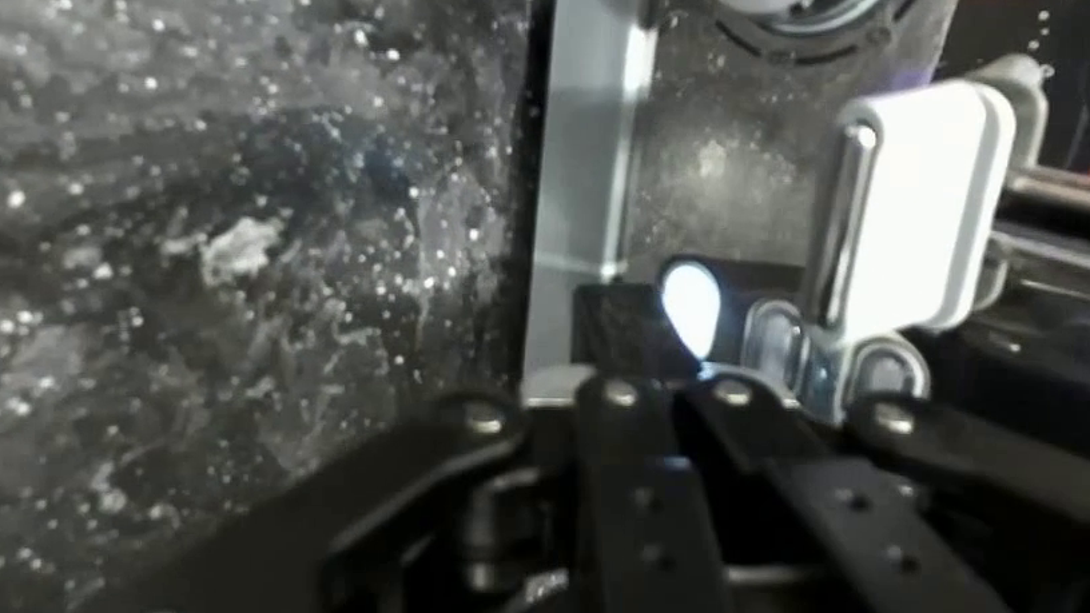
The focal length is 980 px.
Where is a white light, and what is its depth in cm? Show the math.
Location: (688, 282)
Opposite edges: (675, 264), (714, 342)
Size in pixels = √((714 - 675)² + (342 - 264)²) = 87 px
True size ≈ 1.4 cm
Depth = focal length × true size / size in pixels = 980 × 1.4 / 87 = 15.8 cm
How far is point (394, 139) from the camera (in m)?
0.170
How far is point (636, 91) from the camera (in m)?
0.162
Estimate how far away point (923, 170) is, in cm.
11.3
